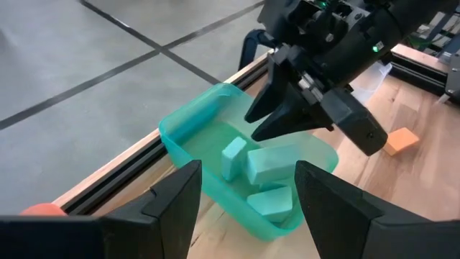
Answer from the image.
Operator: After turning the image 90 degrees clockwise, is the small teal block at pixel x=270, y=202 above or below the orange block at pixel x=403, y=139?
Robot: above
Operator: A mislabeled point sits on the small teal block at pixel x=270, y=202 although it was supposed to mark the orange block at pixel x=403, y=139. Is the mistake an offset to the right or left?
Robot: left
